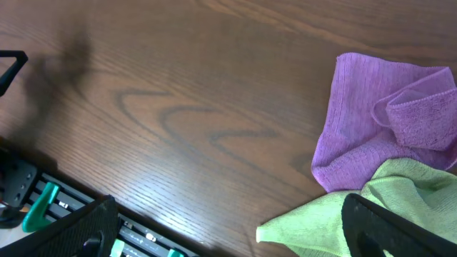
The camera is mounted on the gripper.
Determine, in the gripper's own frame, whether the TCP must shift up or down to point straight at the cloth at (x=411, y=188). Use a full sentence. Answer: In the tool frame, the vertical direction toward the cloth at (x=411, y=188) is down.
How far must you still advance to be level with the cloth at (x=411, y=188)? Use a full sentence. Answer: In the pointing direction, the distance still to close between the jaws and the cloth at (x=411, y=188) is 16.3 cm.
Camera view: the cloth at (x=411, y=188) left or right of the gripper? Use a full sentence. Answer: Relative to the gripper, the cloth at (x=411, y=188) is on the right.
